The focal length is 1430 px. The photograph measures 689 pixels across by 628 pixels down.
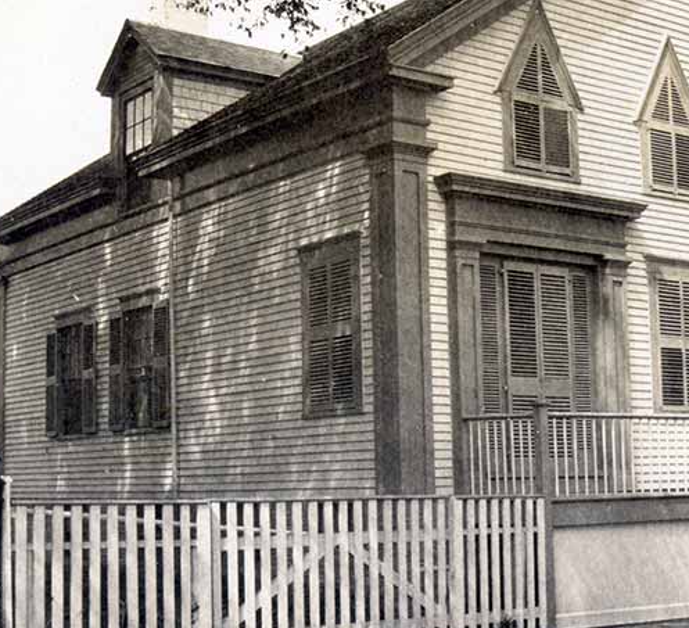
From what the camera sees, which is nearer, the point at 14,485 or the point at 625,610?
the point at 625,610

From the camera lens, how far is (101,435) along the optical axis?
751 inches

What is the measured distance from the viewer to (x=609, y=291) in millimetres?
15188

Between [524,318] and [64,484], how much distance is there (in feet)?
27.4

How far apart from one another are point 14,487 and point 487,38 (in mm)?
10672

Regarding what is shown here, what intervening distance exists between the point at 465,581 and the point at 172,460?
248 inches

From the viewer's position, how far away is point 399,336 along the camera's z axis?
1323 cm

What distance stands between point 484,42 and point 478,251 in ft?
7.40

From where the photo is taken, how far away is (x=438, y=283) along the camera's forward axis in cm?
1371

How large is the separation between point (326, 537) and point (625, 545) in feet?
11.3

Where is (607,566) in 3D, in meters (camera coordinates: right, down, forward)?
(2.35, 2.24, 12.75)

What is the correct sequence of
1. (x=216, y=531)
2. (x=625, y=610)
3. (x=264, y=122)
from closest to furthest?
(x=216, y=531) < (x=625, y=610) < (x=264, y=122)

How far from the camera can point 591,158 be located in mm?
15530

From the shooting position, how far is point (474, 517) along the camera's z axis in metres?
11.8

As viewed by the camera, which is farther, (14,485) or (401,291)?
(14,485)

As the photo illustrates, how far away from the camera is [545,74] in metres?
15.1

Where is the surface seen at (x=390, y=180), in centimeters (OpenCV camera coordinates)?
(43, -126, 1345)

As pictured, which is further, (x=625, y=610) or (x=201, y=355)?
(x=201, y=355)

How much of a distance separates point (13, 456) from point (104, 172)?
5162mm

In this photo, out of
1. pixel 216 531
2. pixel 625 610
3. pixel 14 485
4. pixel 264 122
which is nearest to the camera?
pixel 216 531

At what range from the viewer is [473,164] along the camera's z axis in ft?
46.8

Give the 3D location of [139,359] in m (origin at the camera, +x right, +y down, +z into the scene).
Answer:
(-2.61, 0.58, 18.32)

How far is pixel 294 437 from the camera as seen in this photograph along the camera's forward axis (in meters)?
15.0
